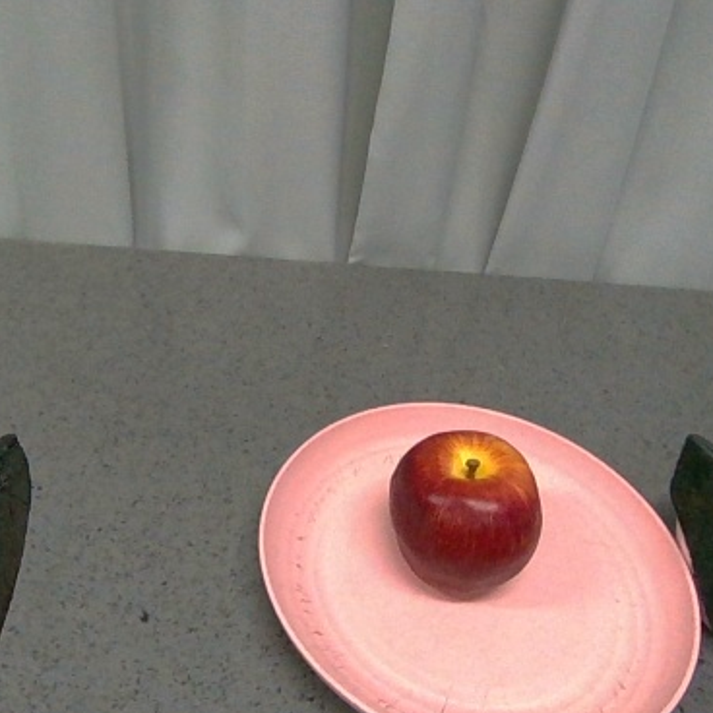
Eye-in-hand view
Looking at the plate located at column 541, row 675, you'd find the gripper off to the left in this shot.
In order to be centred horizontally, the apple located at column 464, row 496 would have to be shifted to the left.
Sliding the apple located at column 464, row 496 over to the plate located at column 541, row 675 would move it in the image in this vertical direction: down.
